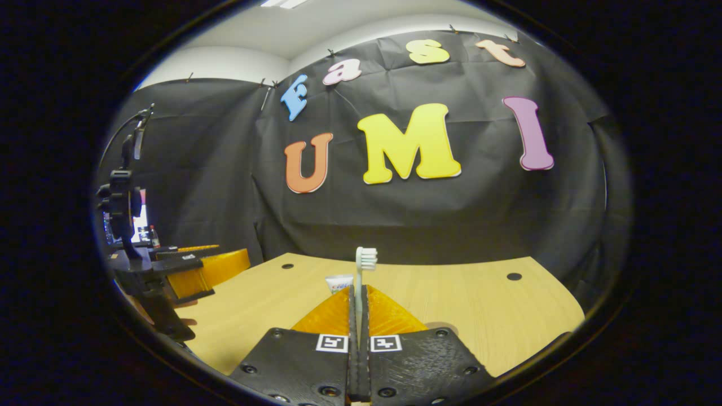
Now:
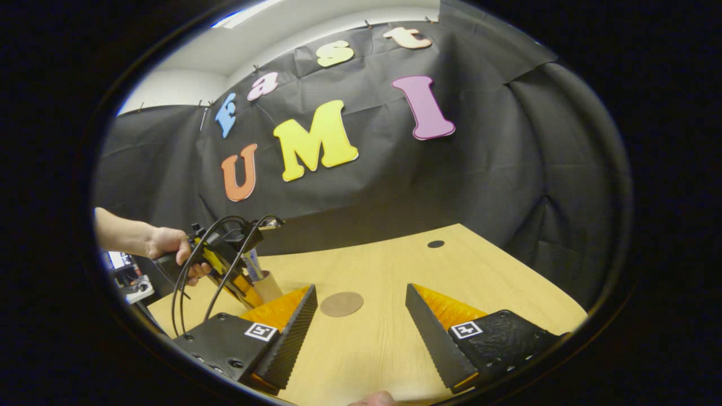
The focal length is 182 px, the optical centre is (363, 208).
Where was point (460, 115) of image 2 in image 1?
[556, 149]
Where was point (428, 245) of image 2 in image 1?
[507, 276]
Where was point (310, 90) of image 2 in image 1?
[403, 86]
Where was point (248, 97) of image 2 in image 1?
[324, 81]
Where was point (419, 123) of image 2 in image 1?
[527, 151]
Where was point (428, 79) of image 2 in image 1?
[534, 104]
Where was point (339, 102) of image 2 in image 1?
[443, 107]
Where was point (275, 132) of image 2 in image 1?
[360, 124]
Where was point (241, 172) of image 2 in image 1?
[309, 162]
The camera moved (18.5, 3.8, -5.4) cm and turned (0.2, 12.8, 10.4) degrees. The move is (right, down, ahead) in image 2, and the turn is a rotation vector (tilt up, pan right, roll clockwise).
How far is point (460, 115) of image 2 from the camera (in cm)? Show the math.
Match in image 1: (556, 149)
Lens distortion: too large to triangulate
Estimated depth ≈ 49.0 cm
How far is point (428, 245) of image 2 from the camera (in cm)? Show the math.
Match in image 1: (507, 276)
Lens distortion: too large to triangulate
Estimated depth ≈ 52.7 cm
